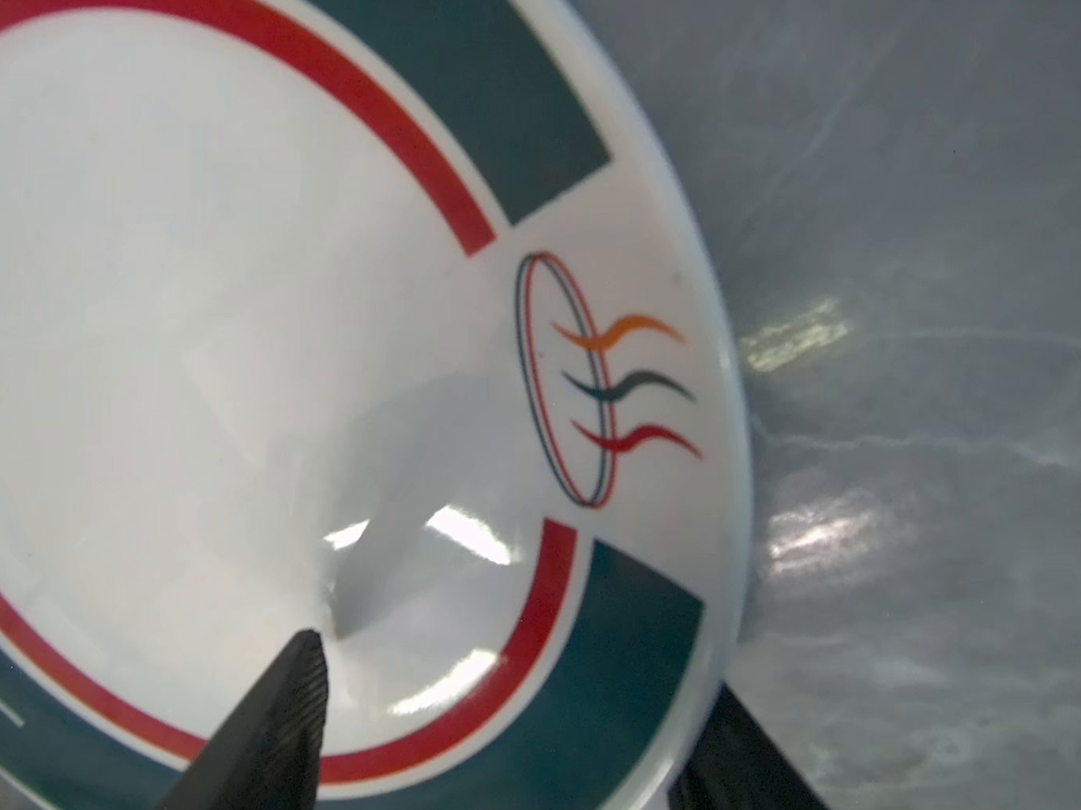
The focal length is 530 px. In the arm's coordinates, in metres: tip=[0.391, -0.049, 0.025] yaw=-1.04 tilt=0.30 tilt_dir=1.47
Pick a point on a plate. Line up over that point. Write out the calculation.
Plate: pixel (243, 338)
Where the gripper would land: (491, 657)
Error right in the picture ≈ -0.043 m
Error up in the picture ≈ 0.052 m
Picture right, in the arm's axes = (cos(yaw), sin(yaw)) = (cos(-1.04), sin(-1.04)) = (0.506, -0.862)
Picture up, in the arm's axes = (-sin(yaw), cos(yaw)) = (0.862, 0.506)
Move = error right · picture right + error up · picture up = -0.043 · (0.506, -0.862) + 0.052 · (0.862, 0.506) = (0.023, 0.063) m
Target = tip + move = (0.391, -0.049) + (0.023, 0.063) = (0.414, 0.014) m
Length of the move = √(0.023² + 0.063²) = 0.067 m
Already lined up (within 0.02 m)? 0.067 ≥ 0.02, so no
